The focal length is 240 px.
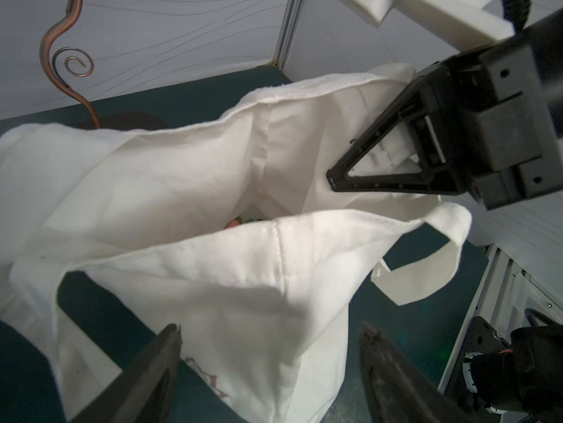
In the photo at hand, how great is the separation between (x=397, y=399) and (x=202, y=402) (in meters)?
0.27

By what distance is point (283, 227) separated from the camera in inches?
4.05

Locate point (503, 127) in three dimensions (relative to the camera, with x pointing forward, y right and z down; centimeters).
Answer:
(10.5, 9.4, -3.4)

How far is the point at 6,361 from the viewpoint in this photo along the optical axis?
0.23 m

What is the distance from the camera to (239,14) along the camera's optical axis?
0.54m

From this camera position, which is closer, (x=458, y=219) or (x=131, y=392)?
(x=131, y=392)

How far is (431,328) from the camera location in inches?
15.95

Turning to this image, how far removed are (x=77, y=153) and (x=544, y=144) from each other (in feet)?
0.67

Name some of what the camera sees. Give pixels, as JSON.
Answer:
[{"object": "pouch", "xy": [155, 176]}]

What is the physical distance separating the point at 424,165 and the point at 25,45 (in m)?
0.55

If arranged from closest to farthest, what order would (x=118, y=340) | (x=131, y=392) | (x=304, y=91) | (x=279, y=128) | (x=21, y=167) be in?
1. (x=131, y=392)
2. (x=21, y=167)
3. (x=304, y=91)
4. (x=279, y=128)
5. (x=118, y=340)

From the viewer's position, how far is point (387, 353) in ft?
0.27

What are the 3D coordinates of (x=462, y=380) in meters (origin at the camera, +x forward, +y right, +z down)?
(0.368, 0.266, 0.233)

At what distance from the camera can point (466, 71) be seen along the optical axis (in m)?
0.12

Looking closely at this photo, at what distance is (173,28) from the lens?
1.520 ft

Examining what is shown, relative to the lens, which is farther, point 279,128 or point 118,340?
point 118,340

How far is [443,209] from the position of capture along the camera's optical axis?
0.15 meters

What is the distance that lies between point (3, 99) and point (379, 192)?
0.57 m
